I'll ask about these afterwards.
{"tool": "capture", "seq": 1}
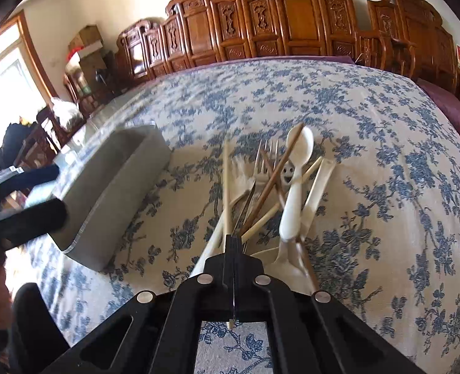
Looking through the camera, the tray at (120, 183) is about 18.7 cm away.
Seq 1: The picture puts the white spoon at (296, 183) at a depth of 16.4 cm.
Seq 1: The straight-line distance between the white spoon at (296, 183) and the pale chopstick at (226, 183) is 7.1 cm.
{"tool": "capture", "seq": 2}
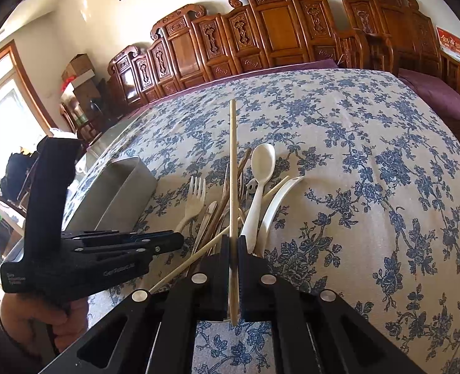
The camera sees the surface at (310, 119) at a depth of 28.3 cm.
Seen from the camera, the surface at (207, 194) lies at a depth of 24.4 cm.
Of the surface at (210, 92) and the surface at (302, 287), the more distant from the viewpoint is the surface at (210, 92).
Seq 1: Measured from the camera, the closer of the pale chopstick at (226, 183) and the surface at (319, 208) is the surface at (319, 208).
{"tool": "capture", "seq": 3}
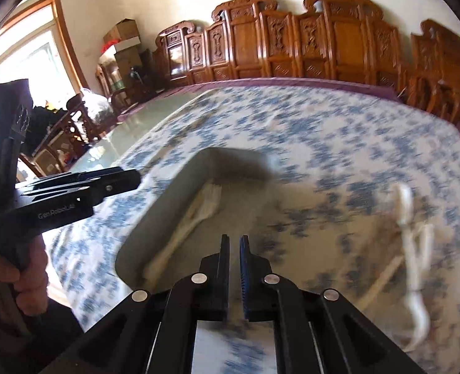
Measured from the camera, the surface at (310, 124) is 36.1 cm away.
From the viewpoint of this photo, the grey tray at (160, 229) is 22.4 cm away.
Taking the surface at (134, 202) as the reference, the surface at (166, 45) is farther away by 107.3 cm.
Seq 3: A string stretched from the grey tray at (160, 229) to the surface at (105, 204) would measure 20.1 cm.
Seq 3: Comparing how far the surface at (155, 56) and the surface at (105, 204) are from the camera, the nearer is the surface at (105, 204).
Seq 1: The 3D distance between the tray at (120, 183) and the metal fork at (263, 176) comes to 15.5 cm.
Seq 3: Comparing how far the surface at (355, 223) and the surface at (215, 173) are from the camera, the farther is the surface at (215, 173).
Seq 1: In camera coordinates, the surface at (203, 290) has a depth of 7.0 cm.
